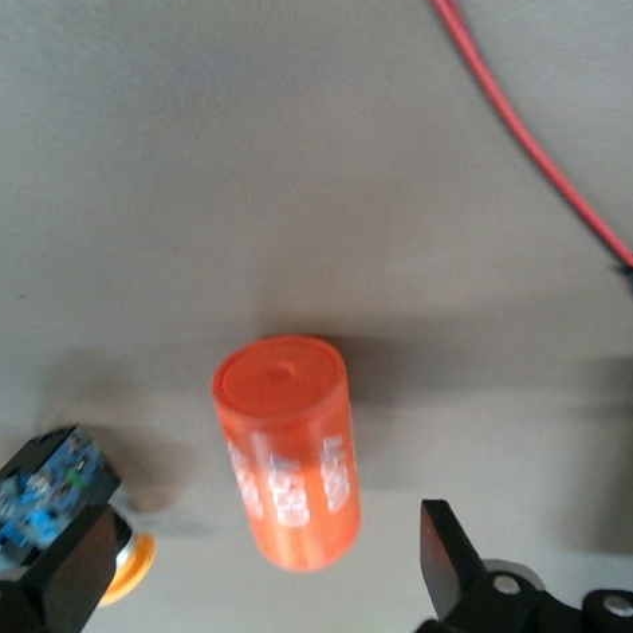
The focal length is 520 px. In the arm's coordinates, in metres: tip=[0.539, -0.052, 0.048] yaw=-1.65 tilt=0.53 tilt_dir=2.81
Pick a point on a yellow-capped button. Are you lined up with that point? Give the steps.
Yellow-capped button: pixel (32, 506)
Where the gripper would land: (276, 485)
Error right in the image ≈ -0.108 m
Error up in the image ≈ -0.043 m
Image right, in the arm's axes = (cos(yaw), sin(yaw)) = (cos(-1.65), sin(-1.65)) = (-0.079, -0.997)
Image up, in the arm's axes = (-sin(yaw), cos(yaw)) = (0.997, -0.079)
Move = error right * image right + error up * image up = -0.108 * (-0.079, -0.997) + (-0.043) * (0.997, -0.079) = (-0.034, 0.111) m
Target = tip + move = (0.539, -0.052) + (-0.034, 0.111) = (0.505, 0.059) m
Distance to move = sqrt((-0.034)^2 + 0.111^2) = 0.116 m
Lined up (within 0.02 m)? 0.116 >= 0.02, so no
